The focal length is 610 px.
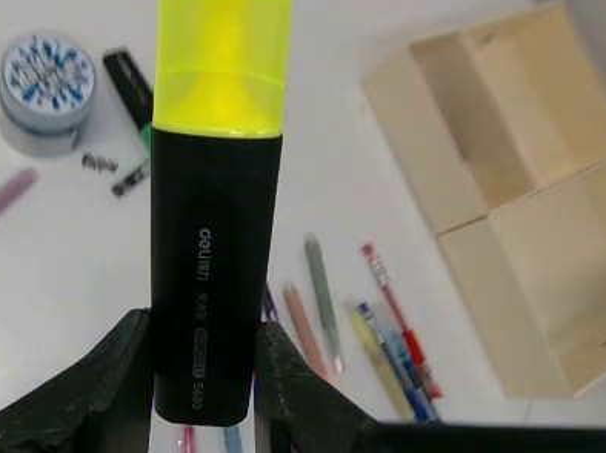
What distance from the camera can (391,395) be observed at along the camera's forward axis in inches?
20.43

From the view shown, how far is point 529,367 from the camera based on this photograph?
21.47 inches

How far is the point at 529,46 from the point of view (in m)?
0.704

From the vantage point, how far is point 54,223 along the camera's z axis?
432 millimetres

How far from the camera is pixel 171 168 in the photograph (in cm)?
12.0

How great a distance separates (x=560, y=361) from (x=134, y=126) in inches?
18.25

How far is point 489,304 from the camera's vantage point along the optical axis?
1.838 ft

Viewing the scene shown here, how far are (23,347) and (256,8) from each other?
362mm

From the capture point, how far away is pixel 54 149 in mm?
431

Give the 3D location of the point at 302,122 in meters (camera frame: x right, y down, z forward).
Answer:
(-0.002, -0.095, 0.562)

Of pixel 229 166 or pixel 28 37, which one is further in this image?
pixel 28 37

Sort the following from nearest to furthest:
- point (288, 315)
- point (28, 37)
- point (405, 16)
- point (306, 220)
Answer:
point (28, 37) → point (288, 315) → point (306, 220) → point (405, 16)

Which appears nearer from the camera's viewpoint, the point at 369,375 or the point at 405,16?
the point at 369,375

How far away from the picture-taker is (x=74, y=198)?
0.444m

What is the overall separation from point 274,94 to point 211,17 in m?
0.019

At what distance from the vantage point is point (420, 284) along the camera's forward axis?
572 mm

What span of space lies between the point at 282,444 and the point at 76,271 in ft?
1.296

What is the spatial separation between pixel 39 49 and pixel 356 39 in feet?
1.080

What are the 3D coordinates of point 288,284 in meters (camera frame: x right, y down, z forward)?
(-0.013, 0.049, 0.508)

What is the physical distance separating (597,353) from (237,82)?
58.5cm

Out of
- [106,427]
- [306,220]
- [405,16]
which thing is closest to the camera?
[106,427]

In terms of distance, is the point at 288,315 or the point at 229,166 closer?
the point at 229,166

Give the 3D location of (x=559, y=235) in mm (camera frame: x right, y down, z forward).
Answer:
(267, 11, 669)
